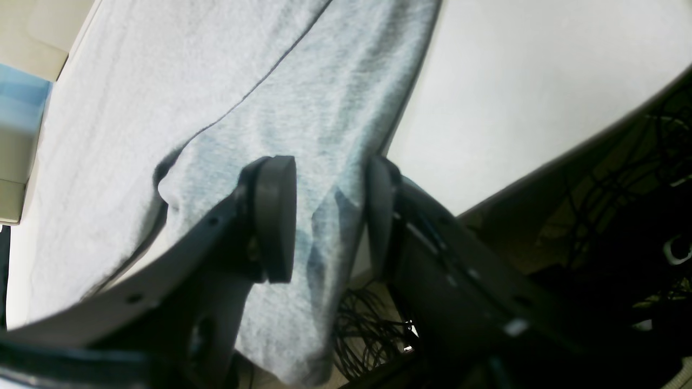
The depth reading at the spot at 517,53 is 4 inches.
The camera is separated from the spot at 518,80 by 4 inches.
